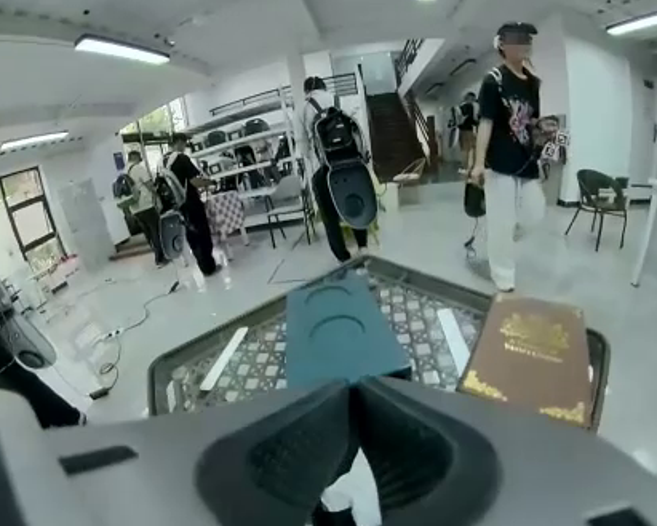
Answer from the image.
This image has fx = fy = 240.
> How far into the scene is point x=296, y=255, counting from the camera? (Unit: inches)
~101.4in
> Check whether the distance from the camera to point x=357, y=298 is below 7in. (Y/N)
N
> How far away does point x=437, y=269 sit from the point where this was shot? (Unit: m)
~1.852m
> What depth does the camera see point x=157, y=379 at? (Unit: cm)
~38.8cm
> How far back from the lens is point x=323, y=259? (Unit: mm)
~2330mm
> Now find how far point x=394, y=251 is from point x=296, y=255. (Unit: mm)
~1024mm
